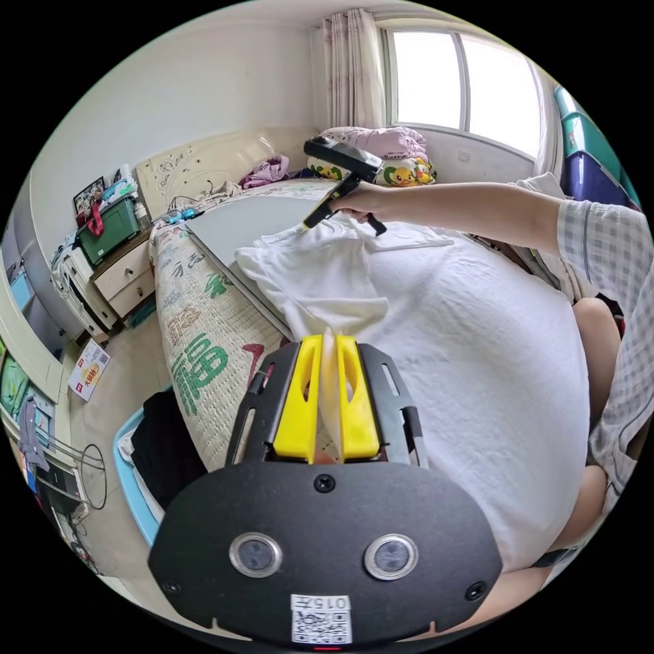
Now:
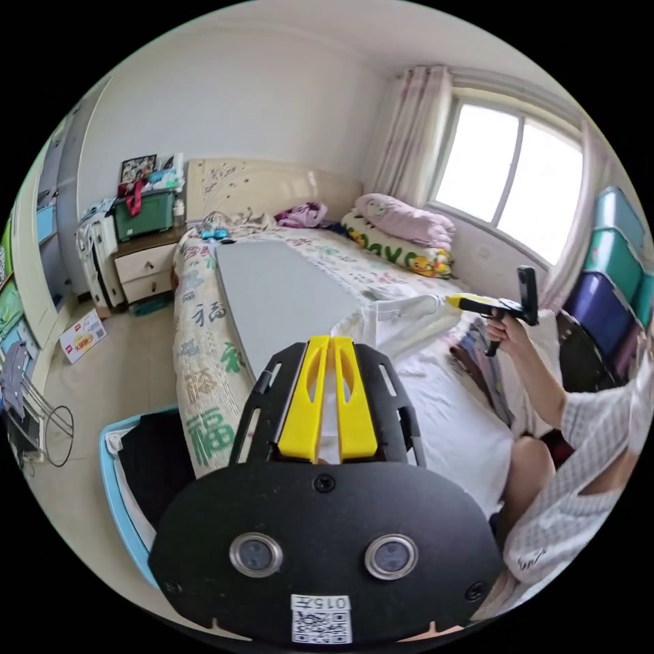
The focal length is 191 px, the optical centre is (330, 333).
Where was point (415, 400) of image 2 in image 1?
[450, 263]
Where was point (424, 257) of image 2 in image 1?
[404, 167]
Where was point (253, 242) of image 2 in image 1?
[222, 206]
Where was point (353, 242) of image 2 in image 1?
[325, 178]
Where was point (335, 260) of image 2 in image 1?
[311, 192]
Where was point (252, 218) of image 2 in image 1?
[215, 190]
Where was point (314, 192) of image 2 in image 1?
[271, 151]
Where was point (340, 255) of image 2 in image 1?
[316, 188]
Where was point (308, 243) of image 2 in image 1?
[279, 189]
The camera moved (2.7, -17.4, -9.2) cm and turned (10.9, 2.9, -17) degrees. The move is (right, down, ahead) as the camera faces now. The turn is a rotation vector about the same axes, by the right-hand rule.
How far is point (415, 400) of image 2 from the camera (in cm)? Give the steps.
In image 1: (450, 263)
Lens distortion: too large to triangulate
Depth ~ 44.6 cm
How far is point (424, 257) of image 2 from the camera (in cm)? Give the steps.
In image 1: (404, 167)
Lens distortion: too large to triangulate
Depth ~ 128.1 cm
